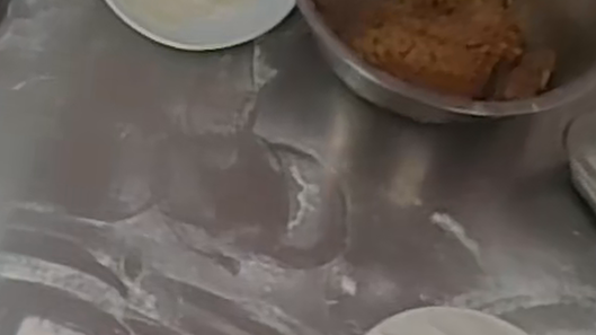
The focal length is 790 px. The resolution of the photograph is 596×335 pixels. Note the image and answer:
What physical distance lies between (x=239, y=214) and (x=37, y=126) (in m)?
0.187

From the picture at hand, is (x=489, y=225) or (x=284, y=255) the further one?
(x=489, y=225)

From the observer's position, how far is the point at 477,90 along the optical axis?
717mm

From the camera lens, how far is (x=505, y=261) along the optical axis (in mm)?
697

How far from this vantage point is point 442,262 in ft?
2.219

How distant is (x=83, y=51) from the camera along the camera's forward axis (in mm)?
707

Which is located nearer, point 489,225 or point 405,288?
point 405,288

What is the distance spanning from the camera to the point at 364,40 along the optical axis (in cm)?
69.9

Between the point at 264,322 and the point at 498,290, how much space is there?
0.195 metres

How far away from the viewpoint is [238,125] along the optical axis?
0.710 m

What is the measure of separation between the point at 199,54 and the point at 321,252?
22.5cm

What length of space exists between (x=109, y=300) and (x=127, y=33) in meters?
0.270

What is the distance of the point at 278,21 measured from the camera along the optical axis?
779 millimetres

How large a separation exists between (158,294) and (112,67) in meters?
0.227

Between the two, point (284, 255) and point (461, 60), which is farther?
point (461, 60)

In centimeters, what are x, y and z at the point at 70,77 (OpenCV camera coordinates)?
(-20.1, -8.1, 68.9)

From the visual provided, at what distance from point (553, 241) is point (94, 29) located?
1.450ft

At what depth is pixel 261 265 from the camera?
0.634 m

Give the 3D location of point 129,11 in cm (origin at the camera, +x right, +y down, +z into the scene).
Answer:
(-15.9, -14.6, 74.7)

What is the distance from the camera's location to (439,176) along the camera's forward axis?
81.8 centimetres

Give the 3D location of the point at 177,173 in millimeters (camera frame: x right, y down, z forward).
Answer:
(-102, 4, 664)
